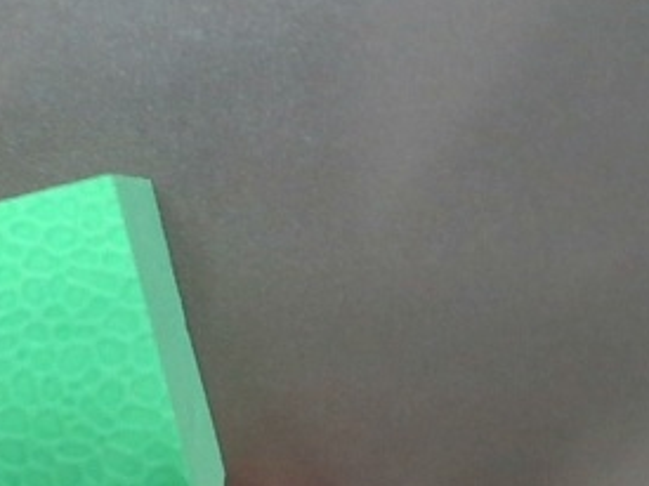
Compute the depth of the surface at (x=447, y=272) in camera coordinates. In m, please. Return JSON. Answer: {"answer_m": 0.176}
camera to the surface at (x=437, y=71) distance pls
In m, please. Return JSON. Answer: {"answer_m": 0.174}
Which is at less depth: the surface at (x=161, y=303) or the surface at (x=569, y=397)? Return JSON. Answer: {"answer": "surface at (x=161, y=303)"}
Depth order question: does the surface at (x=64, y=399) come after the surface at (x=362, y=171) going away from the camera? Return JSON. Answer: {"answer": false}
